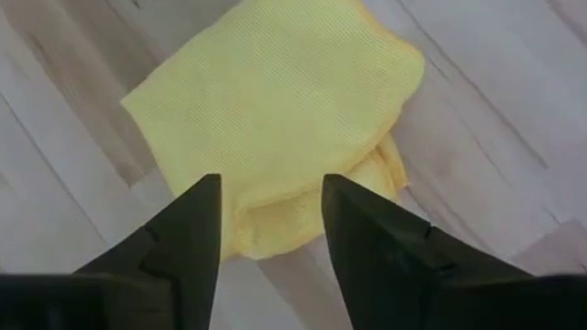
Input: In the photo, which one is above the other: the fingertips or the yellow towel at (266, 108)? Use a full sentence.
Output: The yellow towel at (266, 108) appears above the fingertips in the photo.
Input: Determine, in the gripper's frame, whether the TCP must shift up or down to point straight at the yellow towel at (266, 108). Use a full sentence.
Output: In gripper coordinates, pointing straight at the yellow towel at (266, 108) requires the gripper to move down.
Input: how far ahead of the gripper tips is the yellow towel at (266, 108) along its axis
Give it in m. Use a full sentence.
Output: Along where the gripper points, the separation between its tips and the yellow towel at (266, 108) is 0.164 m.
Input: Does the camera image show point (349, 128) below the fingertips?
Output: No.
